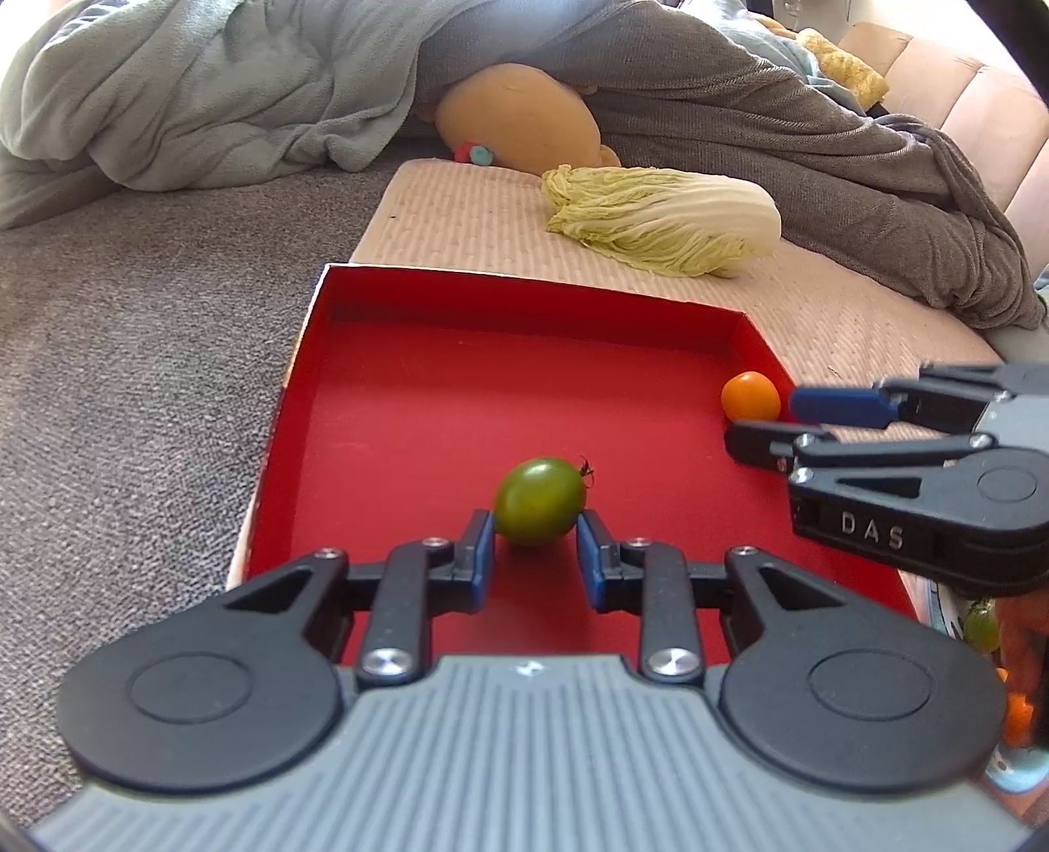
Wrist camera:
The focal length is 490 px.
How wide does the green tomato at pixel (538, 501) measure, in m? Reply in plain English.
The green tomato at pixel (538, 501) is approximately 0.028 m in width.

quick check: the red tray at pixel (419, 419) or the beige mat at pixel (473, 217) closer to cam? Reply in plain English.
Between the red tray at pixel (419, 419) and the beige mat at pixel (473, 217), the one closer to the camera is the red tray.

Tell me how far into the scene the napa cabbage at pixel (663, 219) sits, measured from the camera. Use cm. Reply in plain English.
The distance from the camera to the napa cabbage at pixel (663, 219) is 34.3 cm.

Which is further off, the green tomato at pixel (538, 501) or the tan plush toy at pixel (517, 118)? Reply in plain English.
Looking at the green tomato at pixel (538, 501) and the tan plush toy at pixel (517, 118), the one further back is the tan plush toy.

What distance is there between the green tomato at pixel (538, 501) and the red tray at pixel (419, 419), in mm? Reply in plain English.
The straight-line distance between the green tomato at pixel (538, 501) and the red tray at pixel (419, 419) is 79 mm.

